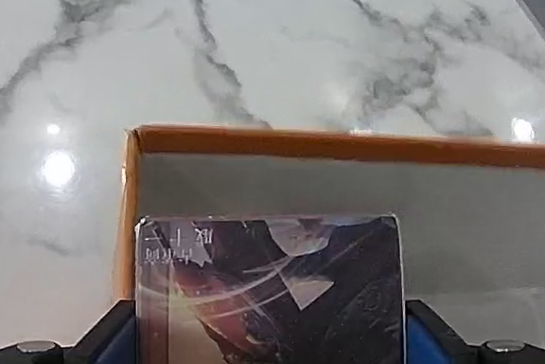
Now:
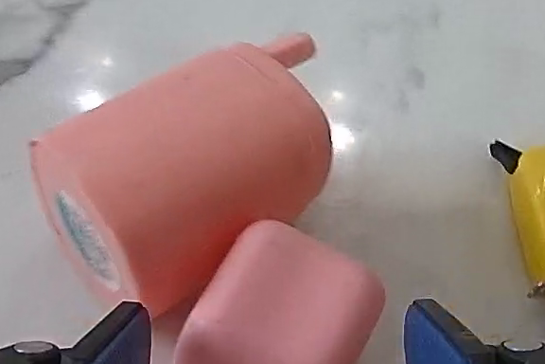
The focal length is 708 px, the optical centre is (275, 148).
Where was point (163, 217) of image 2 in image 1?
out of view
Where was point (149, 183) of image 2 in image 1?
out of view
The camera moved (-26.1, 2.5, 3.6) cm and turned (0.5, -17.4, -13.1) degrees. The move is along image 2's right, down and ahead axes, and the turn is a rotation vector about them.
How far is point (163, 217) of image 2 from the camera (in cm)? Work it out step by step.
In image 1: out of view, so can't triangulate
Estimated depth ≈ 17.1 cm
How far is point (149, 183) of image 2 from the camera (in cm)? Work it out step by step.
In image 1: out of view, so can't triangulate
Estimated depth ≈ 17.2 cm
